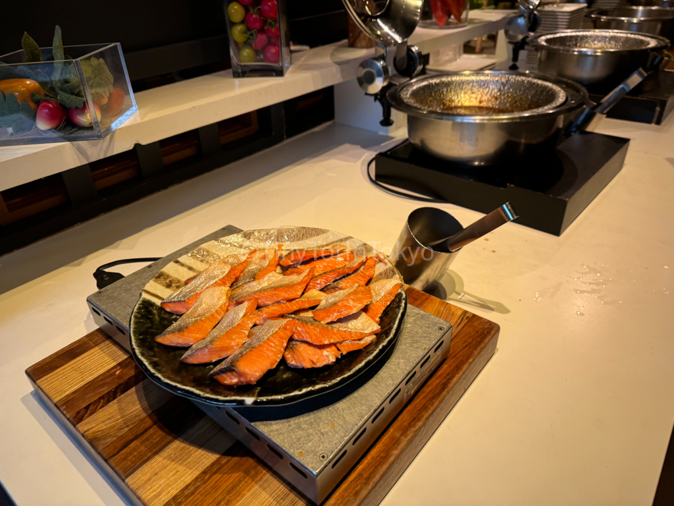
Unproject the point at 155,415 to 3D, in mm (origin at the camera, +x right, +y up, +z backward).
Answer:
(-226, -203, -603)

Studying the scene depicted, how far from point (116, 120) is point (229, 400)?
638 millimetres

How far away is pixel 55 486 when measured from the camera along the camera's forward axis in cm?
58

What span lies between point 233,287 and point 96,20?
757 mm

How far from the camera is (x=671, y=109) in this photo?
1.72 metres

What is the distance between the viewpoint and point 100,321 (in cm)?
74

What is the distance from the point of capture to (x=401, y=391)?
0.59 metres

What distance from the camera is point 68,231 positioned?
1.11 metres

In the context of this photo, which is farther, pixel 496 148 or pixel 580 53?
pixel 580 53

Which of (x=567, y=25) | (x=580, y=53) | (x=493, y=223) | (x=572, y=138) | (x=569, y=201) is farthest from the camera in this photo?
(x=567, y=25)

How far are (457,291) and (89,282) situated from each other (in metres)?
0.70

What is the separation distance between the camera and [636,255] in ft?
3.17

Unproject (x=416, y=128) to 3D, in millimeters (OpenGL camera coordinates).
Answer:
(187, 294, -1139)

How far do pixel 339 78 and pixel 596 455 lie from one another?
104 cm

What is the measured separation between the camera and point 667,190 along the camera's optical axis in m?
1.21

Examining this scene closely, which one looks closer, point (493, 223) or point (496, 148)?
point (493, 223)

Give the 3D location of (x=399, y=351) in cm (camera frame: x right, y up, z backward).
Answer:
(8, -13, -62)

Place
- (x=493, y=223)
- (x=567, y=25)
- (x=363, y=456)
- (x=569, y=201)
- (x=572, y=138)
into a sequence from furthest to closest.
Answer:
(x=567, y=25) > (x=572, y=138) > (x=569, y=201) > (x=493, y=223) > (x=363, y=456)

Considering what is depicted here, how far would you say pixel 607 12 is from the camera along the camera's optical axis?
2410 mm

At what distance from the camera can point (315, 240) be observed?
760 millimetres

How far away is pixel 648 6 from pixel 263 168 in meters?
2.65

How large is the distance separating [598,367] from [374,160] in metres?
0.87
